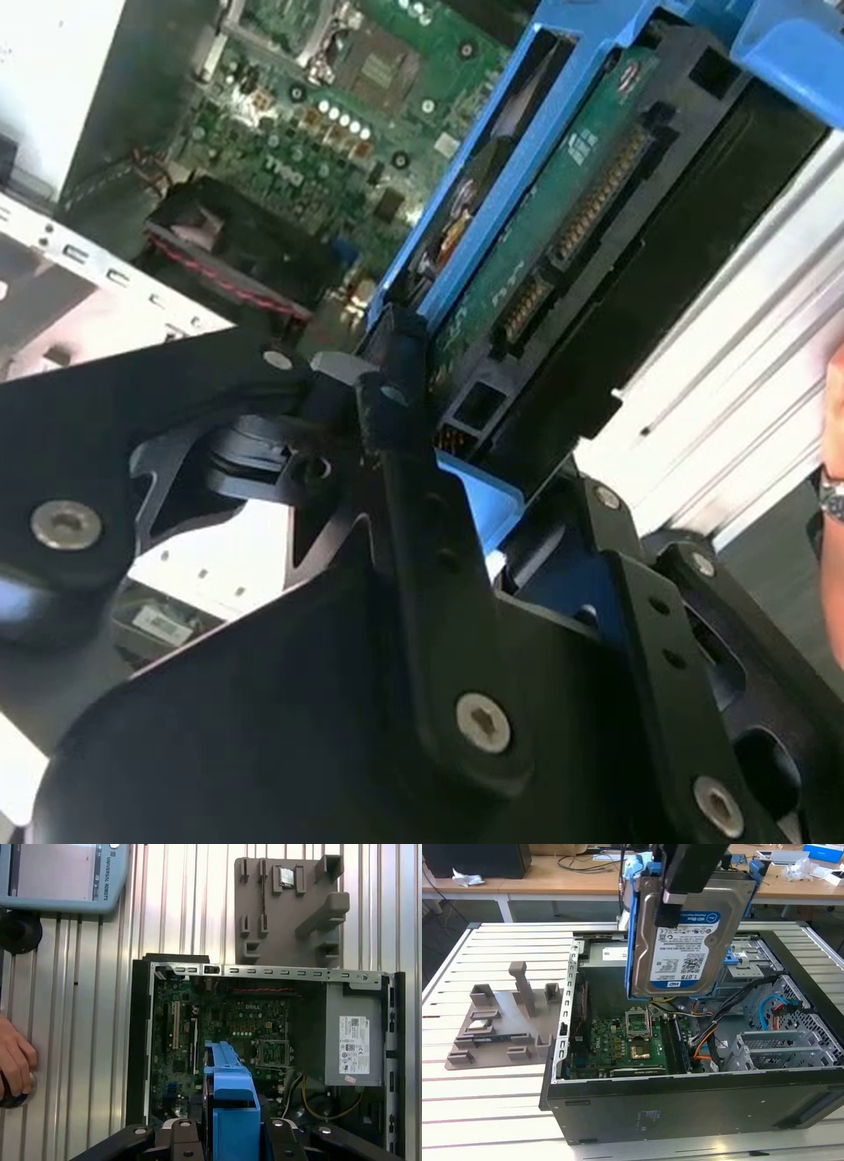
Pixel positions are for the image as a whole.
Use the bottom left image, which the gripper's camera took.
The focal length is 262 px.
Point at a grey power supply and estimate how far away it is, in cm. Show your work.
Pixel: (352, 1035)
Edge pixels: (337, 1085), (339, 983)
Span in pixels = √((339 - 337)² + (1085 - 983)²) = 102 px
True span ≈ 13.8 cm
Depth = focal length · true span / span in pixels = 262 · 13.8 / 102 = 35.4 cm
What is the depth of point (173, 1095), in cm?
47.3
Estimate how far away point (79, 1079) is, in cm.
48.8
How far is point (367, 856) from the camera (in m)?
0.54
